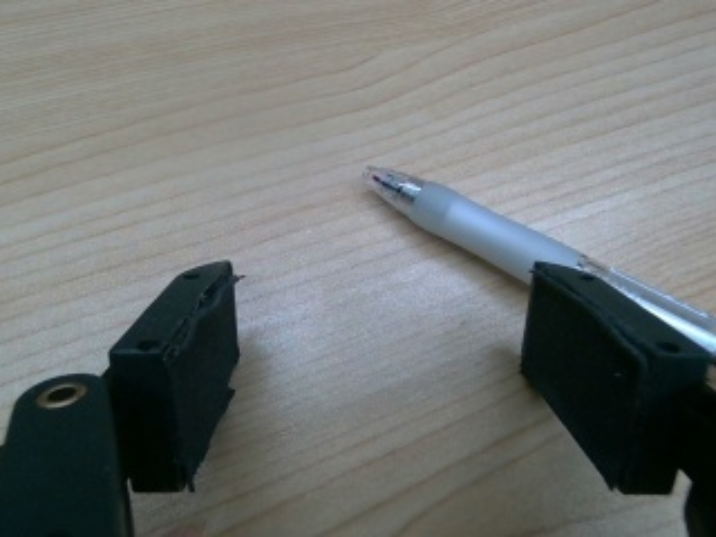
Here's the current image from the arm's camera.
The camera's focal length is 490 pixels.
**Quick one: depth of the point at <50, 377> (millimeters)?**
About 102 millimeters

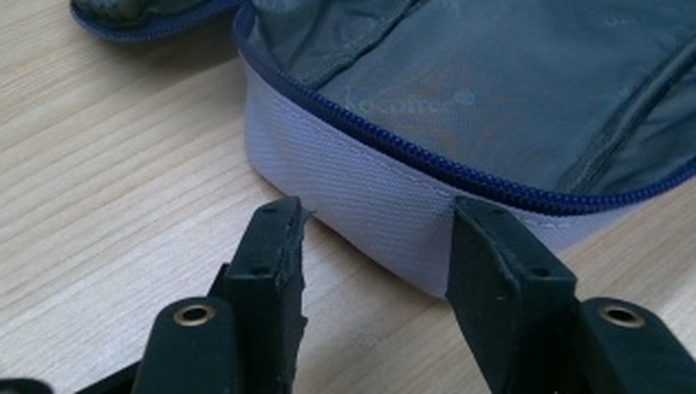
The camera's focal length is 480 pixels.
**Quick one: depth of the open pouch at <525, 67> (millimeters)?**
About 184 millimeters

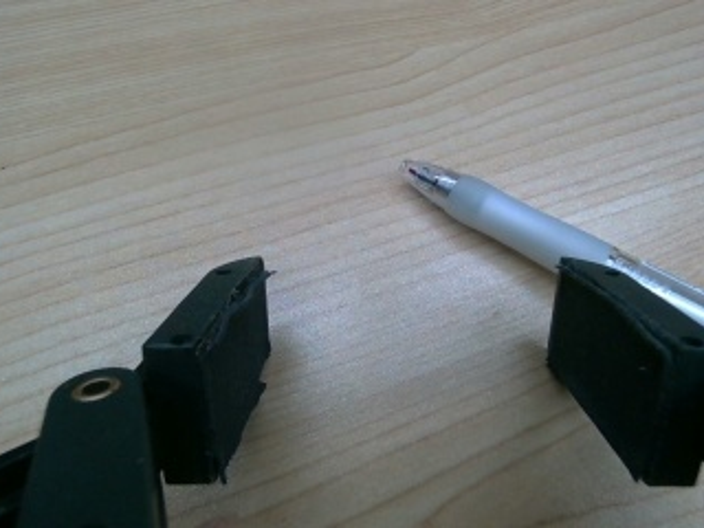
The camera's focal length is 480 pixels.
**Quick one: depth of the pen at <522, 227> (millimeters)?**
About 112 millimeters

